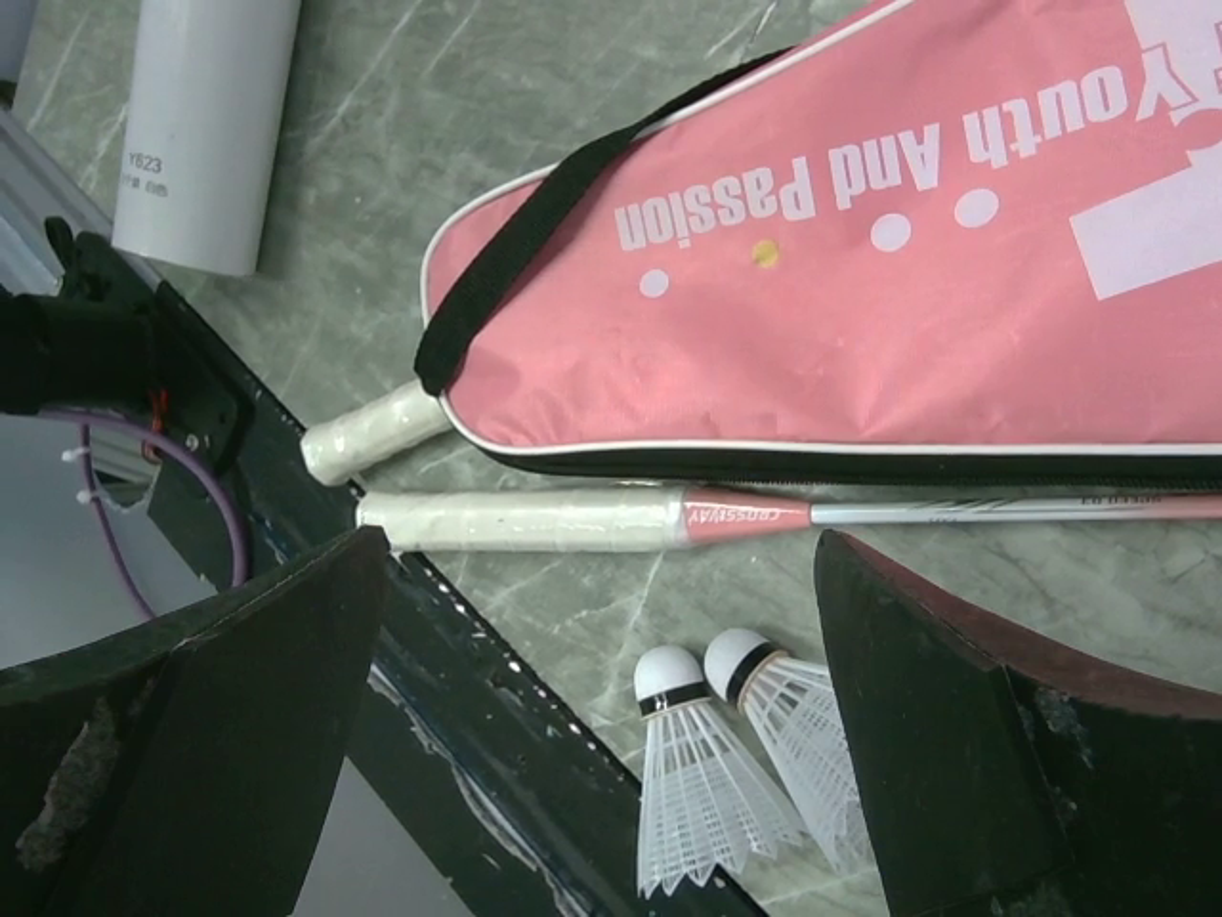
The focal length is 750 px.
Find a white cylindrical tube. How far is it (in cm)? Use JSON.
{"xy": [210, 77], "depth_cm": 34.0}
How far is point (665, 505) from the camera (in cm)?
27.2
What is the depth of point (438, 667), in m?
0.357
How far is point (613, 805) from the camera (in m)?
0.313
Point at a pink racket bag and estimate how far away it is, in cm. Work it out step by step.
Pixel: (909, 249)
Edge pixels: (819, 37), (819, 478)
Apparent size = 478 - 37 = 441 px
True size ≈ 13.5 cm
Depth = focal length · true size / apparent size = 750 · 13.5 / 441 = 23.0 cm
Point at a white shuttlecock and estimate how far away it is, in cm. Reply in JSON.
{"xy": [715, 810], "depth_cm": 24.4}
